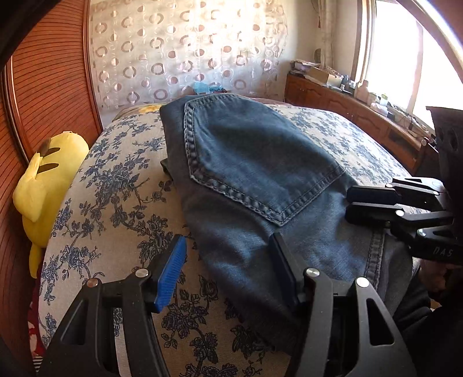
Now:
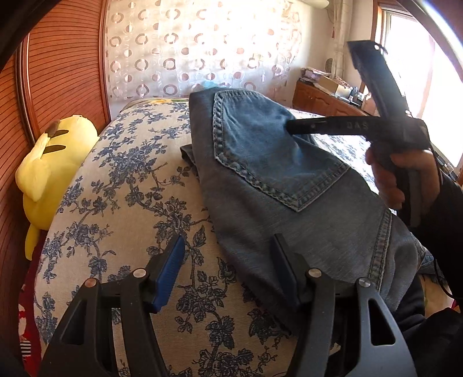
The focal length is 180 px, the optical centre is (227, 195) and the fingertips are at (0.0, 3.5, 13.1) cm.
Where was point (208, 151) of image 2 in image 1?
[183, 169]
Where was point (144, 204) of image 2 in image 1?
[128, 224]
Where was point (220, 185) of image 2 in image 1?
[198, 202]
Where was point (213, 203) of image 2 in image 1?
[193, 219]
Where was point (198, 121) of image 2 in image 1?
[171, 137]
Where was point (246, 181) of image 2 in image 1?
[226, 197]
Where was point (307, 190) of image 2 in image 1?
[292, 202]
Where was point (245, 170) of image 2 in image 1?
[223, 185]
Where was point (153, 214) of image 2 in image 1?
[137, 234]
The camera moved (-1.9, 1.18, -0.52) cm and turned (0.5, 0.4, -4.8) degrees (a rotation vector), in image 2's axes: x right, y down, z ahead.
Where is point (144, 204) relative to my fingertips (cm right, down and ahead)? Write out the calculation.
Same point in image 1: (128, 224)
Lens distortion: too large to triangulate
Estimated depth ~ 14.9 cm
Right of the camera ~ -7.5 cm
Down from the camera ~ 0.8 cm
Offset = (right, down, depth) - fingertips = (-7.5, 0.8, 14.9) - (0.0, 3.5, 13.1) = (-7.5, -2.7, 1.8) cm
Between the fingers? no
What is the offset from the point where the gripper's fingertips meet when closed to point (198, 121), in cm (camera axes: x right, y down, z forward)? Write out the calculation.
Same point in image 1: (171, 137)
Lens distortion: too large to triangulate
Estimated depth ~ 14.4 cm
Right of the camera ~ -2.4 cm
Down from the camera ~ -6.3 cm
Offset = (right, down, depth) - fingertips = (-2.4, -6.3, 14.4) - (0.0, 3.5, 13.1) = (-2.4, -9.8, 1.3) cm
Between the fingers? no
